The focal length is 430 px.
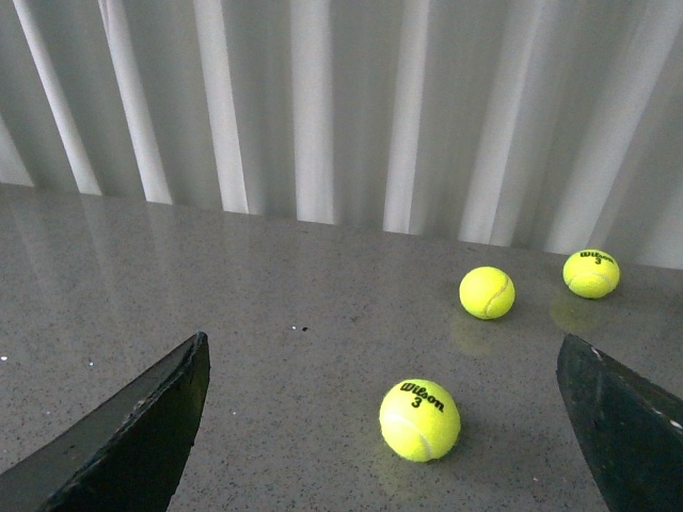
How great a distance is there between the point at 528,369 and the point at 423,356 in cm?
11.6

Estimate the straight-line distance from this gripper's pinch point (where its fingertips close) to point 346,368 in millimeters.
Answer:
370

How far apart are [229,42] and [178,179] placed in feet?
0.884

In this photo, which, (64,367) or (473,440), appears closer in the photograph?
(473,440)

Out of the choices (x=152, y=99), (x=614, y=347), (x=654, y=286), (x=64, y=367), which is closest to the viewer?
(x=64, y=367)

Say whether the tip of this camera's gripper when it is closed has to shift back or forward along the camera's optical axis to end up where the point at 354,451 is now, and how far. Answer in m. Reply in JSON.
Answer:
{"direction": "forward", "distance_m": 0.272}

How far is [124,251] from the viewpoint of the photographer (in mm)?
658

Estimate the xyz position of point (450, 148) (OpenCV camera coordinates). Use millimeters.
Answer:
(168, -174, 651)

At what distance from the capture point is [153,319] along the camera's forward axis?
52.1 centimetres

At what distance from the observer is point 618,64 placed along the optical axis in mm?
554

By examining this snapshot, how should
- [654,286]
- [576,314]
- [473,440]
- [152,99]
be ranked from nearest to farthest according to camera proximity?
[473,440]
[576,314]
[654,286]
[152,99]

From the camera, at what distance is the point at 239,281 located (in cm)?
59.8

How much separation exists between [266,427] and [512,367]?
27.3 centimetres

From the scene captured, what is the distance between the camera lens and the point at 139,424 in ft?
0.229

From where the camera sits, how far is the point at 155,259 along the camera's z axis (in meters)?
0.639

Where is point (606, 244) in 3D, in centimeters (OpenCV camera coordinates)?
(42.9, -2.8, 68.3)

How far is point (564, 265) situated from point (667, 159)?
199 millimetres

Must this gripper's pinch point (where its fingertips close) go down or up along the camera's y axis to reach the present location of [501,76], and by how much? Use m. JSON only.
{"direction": "up", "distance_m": 0.278}

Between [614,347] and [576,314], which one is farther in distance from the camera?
[576,314]

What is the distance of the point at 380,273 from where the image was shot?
0.628m

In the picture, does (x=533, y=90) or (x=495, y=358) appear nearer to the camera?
(x=495, y=358)

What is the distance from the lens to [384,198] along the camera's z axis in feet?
2.353

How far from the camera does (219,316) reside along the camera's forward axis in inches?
20.90

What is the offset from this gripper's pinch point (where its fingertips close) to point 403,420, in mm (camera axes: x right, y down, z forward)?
(43, 108, 246)

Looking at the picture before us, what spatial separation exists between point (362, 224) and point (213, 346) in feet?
1.192

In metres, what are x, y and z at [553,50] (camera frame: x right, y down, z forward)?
(0.278, -0.277, 0.552)

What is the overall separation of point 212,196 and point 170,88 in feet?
0.632
